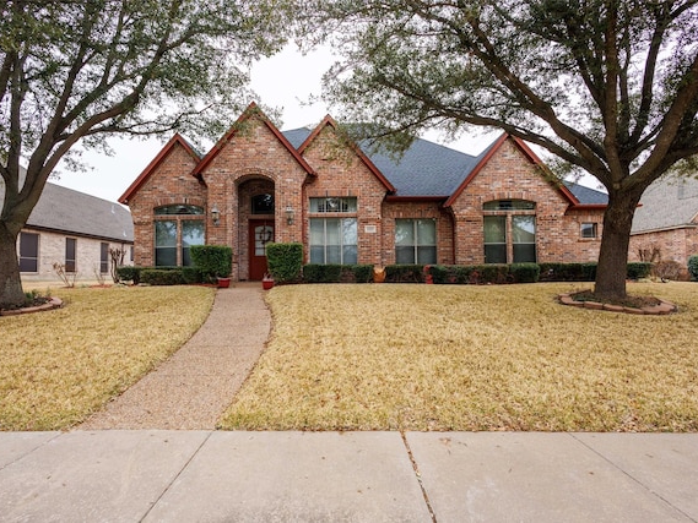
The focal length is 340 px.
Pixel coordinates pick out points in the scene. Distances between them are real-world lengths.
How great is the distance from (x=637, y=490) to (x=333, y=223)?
11.8 metres

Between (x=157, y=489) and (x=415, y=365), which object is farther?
(x=415, y=365)

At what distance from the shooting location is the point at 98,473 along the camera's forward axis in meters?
2.13

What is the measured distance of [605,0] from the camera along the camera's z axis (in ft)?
19.0

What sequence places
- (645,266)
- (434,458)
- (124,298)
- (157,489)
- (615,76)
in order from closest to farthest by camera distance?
(157,489)
(434,458)
(615,76)
(124,298)
(645,266)

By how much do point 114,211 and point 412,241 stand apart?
2772cm

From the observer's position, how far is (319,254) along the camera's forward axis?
13.2 meters

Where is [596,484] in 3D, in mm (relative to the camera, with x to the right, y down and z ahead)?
(1510, 1364, 2121)

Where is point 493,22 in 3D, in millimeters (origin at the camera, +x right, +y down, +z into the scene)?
(3066, -5091, 7303)

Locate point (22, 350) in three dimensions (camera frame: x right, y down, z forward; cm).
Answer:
(-457, 125, 456)

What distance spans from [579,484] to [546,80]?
934 cm

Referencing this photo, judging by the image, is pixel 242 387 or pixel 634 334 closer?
pixel 242 387

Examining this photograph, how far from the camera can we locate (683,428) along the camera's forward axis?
2905 mm

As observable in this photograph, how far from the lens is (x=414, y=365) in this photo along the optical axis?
4070 millimetres

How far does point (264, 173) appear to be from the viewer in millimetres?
12386

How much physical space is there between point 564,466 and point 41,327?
7730 mm

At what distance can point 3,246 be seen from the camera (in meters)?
7.33

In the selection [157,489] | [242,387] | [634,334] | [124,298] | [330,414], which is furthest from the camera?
[124,298]

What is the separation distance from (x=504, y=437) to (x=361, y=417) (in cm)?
113

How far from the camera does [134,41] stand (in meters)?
7.23

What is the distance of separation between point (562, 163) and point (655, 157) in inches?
174

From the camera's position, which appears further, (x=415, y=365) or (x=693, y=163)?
(x=693, y=163)

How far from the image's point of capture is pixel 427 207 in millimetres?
13874
